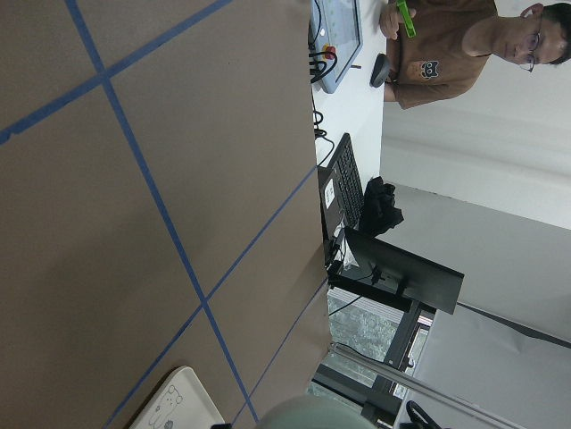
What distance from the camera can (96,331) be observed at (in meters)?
0.498

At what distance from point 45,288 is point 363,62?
1.067 m

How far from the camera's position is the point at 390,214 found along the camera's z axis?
63.50 inches

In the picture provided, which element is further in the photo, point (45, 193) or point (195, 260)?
point (195, 260)

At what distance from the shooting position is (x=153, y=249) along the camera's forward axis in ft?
1.771

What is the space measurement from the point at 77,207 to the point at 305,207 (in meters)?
0.555

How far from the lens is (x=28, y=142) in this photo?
1.192 ft

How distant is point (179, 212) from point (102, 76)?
208 mm

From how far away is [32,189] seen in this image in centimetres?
38.0

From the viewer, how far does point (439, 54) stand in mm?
1470

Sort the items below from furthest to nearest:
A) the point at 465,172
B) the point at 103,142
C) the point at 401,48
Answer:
the point at 465,172, the point at 401,48, the point at 103,142

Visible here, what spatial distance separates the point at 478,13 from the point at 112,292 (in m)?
1.467

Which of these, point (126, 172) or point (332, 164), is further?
point (332, 164)

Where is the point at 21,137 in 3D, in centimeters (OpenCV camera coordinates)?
(-22.8, -6.8, 35.8)

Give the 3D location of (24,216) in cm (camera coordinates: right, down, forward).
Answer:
(-24.0, 0.0, 38.1)

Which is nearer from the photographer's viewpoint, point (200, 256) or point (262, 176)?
point (200, 256)

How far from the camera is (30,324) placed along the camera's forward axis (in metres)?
0.418

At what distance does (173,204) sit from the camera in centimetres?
54.8

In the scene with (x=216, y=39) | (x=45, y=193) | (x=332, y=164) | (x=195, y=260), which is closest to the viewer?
(x=45, y=193)

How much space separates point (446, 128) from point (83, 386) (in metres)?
2.473

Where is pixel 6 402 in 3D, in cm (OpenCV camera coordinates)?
(-28.5, 19.0, 42.1)

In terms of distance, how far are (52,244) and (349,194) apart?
1108mm

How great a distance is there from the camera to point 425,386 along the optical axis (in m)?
1.354
